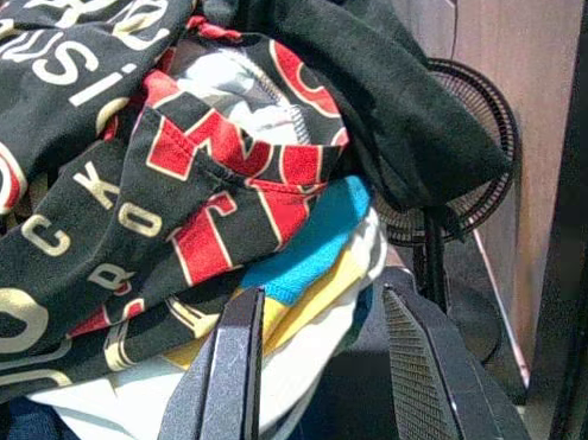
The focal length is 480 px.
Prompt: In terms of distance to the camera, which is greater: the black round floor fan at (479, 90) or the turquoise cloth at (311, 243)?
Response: black round floor fan

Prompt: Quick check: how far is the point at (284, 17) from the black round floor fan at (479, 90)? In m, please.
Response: 0.541

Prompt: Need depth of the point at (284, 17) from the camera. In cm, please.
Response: 26.9

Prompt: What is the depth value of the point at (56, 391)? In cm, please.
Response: 21.2

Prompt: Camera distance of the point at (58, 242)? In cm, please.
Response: 19.5

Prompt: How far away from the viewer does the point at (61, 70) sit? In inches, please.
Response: 8.7

